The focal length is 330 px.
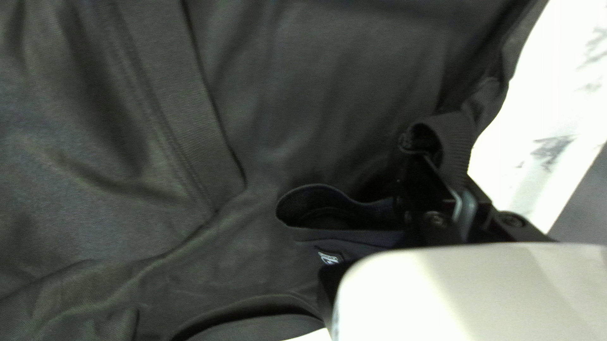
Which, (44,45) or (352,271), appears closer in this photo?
(352,271)

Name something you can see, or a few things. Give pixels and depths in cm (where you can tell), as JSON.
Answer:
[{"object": "flat stitched hem", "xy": [184, 120], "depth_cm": 18.9}, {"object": "small pale-printed label", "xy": [330, 258]}, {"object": "ribbed band", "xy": [457, 149]}]

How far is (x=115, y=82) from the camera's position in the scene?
0.165 m

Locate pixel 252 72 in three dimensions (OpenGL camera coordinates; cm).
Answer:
(-2.6, 5.9, -19.7)

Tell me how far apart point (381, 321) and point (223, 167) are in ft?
0.530

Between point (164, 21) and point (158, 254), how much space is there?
0.420ft

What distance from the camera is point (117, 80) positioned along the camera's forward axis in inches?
6.52

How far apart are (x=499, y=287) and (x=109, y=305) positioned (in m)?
0.219

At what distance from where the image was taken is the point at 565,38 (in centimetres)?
30.2

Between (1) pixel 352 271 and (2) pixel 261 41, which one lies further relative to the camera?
(2) pixel 261 41

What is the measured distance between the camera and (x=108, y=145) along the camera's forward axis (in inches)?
6.66

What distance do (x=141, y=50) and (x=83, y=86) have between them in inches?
1.25

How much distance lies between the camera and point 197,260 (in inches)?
9.08

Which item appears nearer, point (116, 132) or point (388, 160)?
point (116, 132)

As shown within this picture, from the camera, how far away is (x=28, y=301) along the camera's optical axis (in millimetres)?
202

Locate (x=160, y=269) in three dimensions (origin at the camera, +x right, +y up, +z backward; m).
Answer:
(-0.088, -0.064, -0.217)

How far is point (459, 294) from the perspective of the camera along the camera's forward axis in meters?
0.066

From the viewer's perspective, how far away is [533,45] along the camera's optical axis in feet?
0.949
